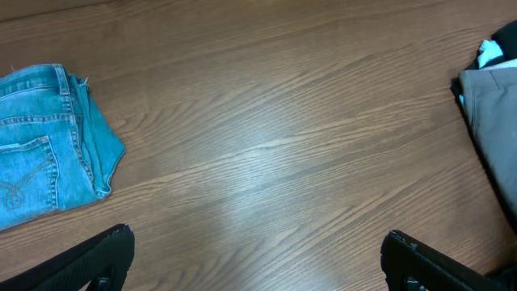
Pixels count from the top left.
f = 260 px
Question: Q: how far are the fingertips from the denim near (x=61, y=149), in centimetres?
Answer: 43.7 centimetres

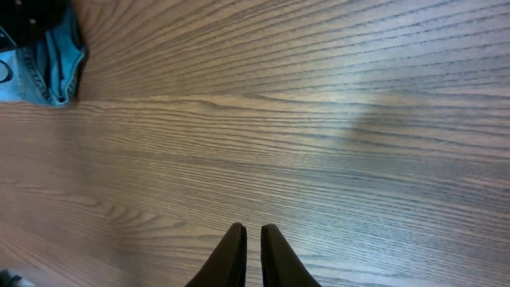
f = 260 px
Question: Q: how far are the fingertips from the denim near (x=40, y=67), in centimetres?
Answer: 43.8 centimetres

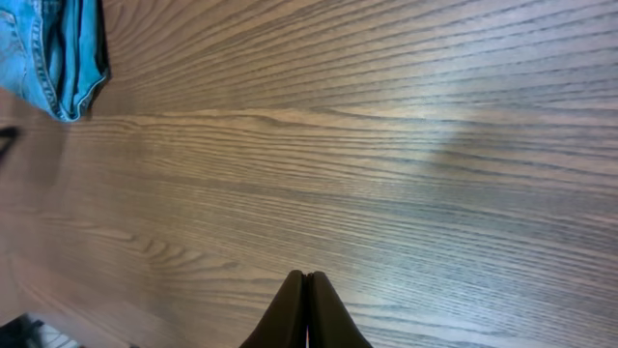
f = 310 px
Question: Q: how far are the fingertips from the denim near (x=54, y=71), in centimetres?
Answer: 44.1 centimetres

